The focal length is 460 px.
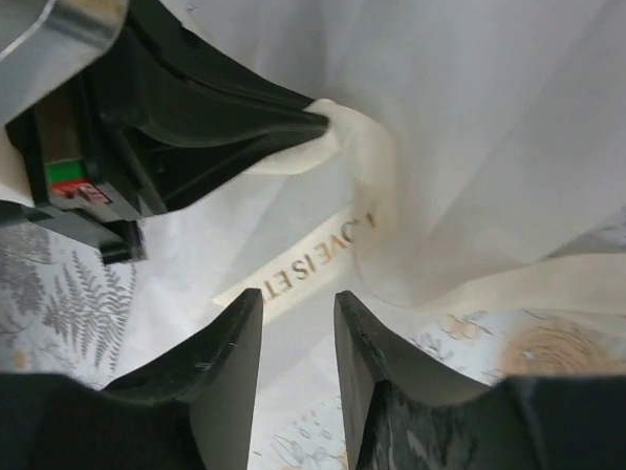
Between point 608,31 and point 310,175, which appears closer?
point 608,31

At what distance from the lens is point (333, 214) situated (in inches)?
9.01

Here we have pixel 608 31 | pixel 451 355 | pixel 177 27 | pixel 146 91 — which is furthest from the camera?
pixel 451 355

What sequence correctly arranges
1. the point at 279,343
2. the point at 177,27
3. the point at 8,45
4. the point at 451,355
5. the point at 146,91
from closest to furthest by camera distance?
the point at 8,45 < the point at 146,91 < the point at 177,27 < the point at 451,355 < the point at 279,343

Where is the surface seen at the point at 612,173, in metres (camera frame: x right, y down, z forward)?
(0.120, -0.025, 0.184)

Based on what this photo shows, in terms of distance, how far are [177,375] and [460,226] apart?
0.17m

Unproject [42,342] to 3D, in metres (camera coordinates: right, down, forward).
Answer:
(-0.249, 0.099, 0.404)

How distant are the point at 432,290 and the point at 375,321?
0.12 m

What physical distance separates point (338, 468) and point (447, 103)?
0.679 ft

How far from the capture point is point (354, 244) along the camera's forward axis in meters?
0.23

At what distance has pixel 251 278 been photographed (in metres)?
0.27

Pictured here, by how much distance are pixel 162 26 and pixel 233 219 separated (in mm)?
144

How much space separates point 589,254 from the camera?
19.1 cm

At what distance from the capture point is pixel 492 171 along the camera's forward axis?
20.5 cm

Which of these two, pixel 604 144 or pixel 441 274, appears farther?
pixel 441 274

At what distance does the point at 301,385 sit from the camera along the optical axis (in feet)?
0.88

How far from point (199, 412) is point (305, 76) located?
205 millimetres

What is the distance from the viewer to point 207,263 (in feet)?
0.91

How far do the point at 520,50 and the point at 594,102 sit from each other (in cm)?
3.6

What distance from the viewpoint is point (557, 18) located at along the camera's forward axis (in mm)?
189

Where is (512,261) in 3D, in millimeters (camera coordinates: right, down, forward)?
(89, 12, 206)

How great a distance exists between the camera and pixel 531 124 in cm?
19.6
